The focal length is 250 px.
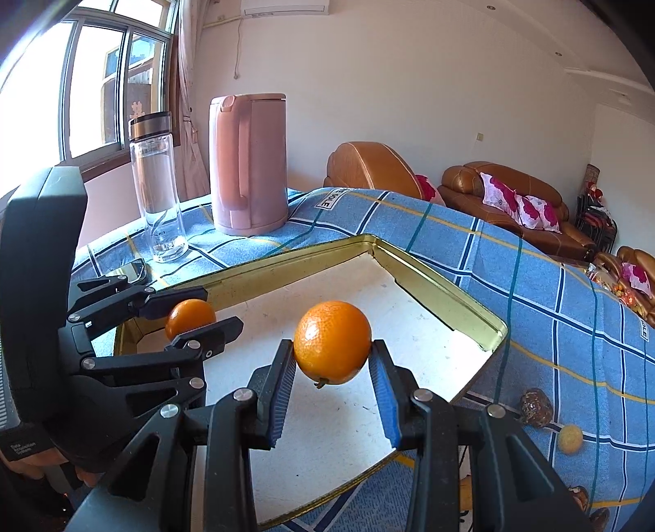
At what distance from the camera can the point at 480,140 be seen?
2.056 meters

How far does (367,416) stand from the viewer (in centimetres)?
15.8

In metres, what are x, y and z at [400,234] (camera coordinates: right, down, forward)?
(0.098, -0.066, 0.341)

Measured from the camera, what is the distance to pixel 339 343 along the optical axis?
0.102m

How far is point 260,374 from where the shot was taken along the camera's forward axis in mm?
91

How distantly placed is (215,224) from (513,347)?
472 mm

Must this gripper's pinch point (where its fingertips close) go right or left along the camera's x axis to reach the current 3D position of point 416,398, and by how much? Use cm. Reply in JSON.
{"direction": "right", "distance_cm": 2.7}

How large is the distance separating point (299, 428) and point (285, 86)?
8.185ft

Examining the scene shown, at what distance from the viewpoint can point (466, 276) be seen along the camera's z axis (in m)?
0.281

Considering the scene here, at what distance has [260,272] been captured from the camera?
0.784 ft

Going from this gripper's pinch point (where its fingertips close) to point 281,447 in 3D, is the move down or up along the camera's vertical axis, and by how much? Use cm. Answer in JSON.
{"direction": "down", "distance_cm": 7.0}

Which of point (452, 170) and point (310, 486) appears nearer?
point (310, 486)

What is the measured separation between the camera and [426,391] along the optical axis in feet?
0.250

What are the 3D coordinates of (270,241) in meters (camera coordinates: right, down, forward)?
(-0.087, -0.058, 0.354)

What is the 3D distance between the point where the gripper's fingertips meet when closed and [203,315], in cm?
8.8

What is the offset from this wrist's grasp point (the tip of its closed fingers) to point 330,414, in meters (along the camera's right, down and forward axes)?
(-0.001, 0.057, 0.029)

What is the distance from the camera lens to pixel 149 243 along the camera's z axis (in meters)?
0.303

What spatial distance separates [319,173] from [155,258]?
87.86 inches

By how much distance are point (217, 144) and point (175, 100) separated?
206.6 centimetres

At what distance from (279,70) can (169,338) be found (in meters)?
2.493

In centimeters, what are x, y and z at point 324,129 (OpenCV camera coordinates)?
(-5.8, -141.4, 203.5)

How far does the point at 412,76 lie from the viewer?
5.595ft

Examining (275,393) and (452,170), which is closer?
(275,393)

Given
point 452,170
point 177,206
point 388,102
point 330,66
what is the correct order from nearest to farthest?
point 177,206
point 330,66
point 388,102
point 452,170

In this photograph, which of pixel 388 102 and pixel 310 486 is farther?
pixel 388 102

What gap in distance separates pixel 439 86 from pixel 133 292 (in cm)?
279.4

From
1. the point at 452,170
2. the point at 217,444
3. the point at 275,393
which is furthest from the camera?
the point at 452,170
